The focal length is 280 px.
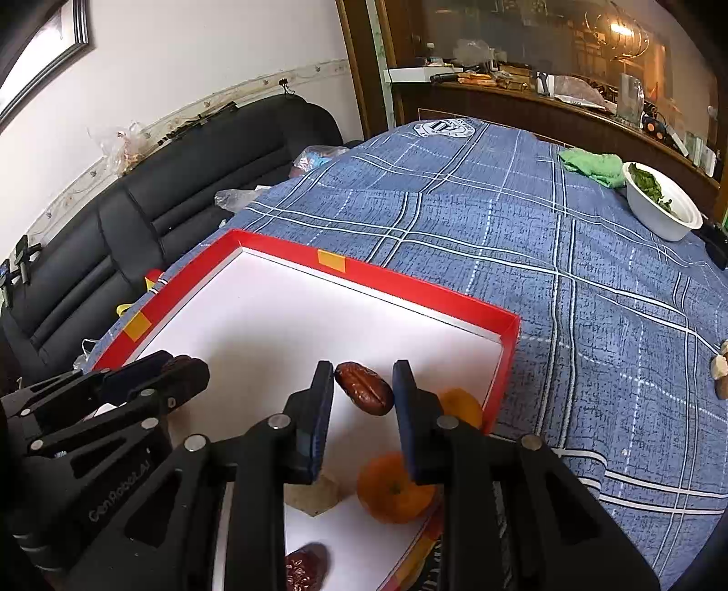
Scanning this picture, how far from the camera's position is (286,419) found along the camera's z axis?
3.09 inches

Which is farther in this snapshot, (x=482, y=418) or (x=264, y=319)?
(x=264, y=319)

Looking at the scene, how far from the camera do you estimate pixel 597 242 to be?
173mm

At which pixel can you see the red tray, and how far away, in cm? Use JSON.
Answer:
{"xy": [496, 328], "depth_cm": 14.6}

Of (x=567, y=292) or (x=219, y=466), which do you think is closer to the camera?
(x=219, y=466)

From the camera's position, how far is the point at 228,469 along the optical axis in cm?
6.2

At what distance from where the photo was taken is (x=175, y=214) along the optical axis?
78.0 cm

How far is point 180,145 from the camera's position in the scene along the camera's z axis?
75.2 centimetres

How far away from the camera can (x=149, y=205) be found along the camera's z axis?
2.344 ft

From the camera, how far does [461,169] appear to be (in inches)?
12.68

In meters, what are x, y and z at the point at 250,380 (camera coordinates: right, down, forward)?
(-0.068, 0.049, 0.158)

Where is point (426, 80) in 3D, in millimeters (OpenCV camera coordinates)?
(207, -692, 662)

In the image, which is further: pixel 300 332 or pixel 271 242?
pixel 271 242

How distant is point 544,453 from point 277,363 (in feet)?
0.487

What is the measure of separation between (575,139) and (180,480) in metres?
0.827

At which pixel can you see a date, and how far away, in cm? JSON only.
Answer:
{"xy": [364, 393], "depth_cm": 10.6}

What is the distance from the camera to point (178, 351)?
0.180 m

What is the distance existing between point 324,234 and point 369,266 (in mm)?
101

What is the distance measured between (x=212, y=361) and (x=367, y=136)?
130.2cm
